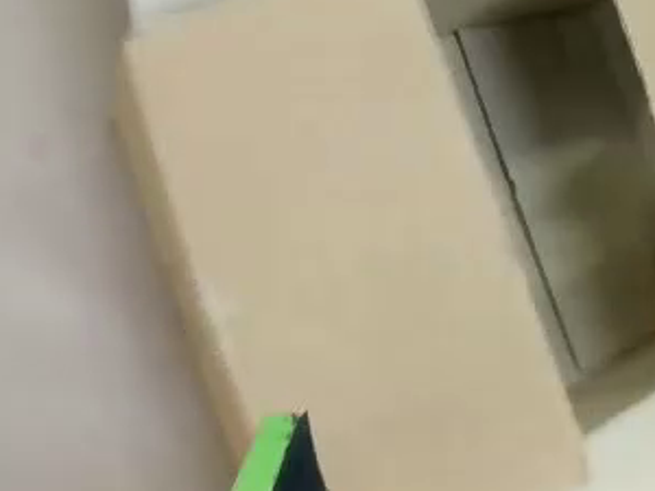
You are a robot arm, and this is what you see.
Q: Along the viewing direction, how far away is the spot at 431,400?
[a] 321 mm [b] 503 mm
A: a
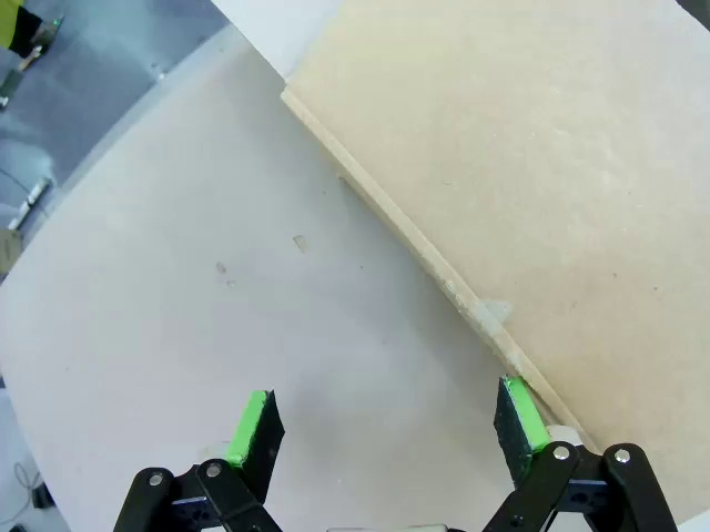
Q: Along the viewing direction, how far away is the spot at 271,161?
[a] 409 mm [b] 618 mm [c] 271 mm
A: c
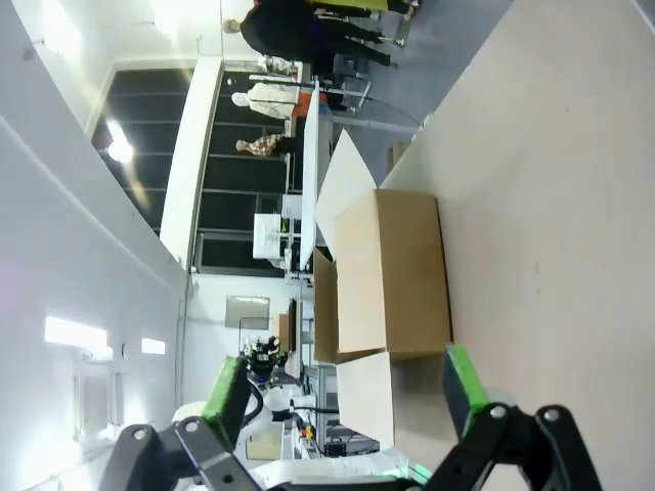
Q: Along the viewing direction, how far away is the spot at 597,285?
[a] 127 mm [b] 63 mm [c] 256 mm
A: c
